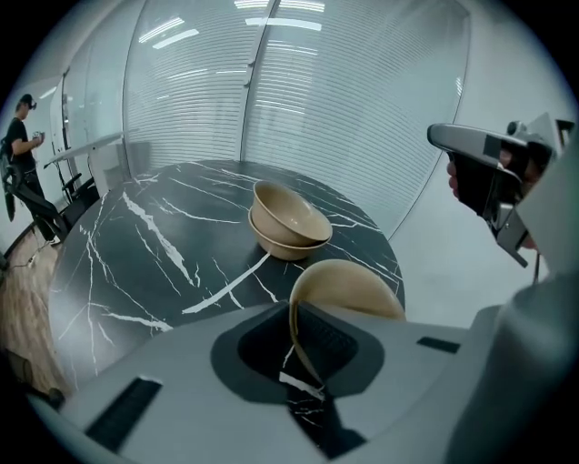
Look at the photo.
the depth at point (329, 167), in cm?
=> 65.5 cm
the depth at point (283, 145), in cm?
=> 61.6 cm
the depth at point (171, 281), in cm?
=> 12.1 cm
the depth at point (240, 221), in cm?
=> 23.3 cm
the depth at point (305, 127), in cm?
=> 55.4 cm
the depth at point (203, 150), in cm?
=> 63.8 cm
